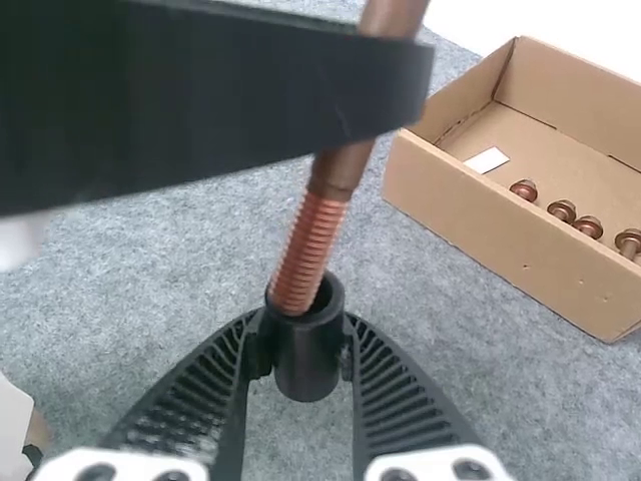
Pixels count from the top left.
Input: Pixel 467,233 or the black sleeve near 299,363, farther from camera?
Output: Pixel 467,233.
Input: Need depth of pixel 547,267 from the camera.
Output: 286 mm.
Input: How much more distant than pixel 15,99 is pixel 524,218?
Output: 237 mm.
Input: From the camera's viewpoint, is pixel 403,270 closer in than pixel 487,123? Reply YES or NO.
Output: YES.
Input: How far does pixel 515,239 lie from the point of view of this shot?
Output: 291 mm.
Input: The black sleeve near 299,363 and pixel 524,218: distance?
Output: 207 mm.
